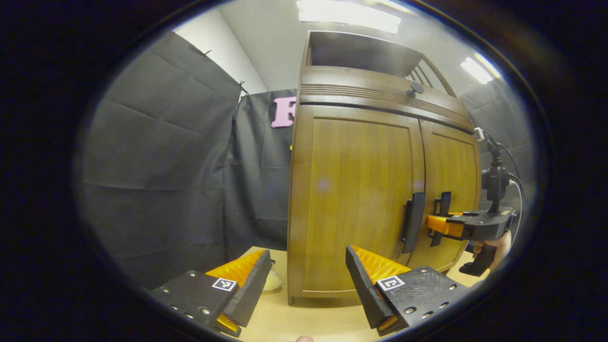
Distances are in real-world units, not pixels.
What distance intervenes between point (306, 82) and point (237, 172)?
81.3cm

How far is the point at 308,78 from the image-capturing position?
0.829 feet

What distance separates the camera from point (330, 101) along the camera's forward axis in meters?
0.241

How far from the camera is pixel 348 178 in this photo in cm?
22.9

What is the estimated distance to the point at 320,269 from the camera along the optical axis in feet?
0.710

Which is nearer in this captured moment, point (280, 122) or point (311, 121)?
point (311, 121)

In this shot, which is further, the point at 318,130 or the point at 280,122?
the point at 280,122

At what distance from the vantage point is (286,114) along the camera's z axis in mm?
994

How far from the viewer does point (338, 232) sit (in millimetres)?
223

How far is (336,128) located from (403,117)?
0.467 feet

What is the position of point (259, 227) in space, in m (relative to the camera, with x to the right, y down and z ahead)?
(-0.270, 0.375, 0.850)

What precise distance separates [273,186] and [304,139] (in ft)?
2.266

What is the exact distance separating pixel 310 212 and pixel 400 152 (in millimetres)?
191

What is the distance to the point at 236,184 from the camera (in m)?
0.896

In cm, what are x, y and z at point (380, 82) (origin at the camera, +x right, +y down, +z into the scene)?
(16.2, -21.7, 23.5)

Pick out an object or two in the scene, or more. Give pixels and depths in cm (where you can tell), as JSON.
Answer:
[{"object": "wooden shoe cabinet", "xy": [361, 190], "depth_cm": 22.5}, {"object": "floor", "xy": [308, 318]}, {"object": "round knob", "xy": [415, 89], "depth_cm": 19.8}]

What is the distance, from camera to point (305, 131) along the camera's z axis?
24.1cm
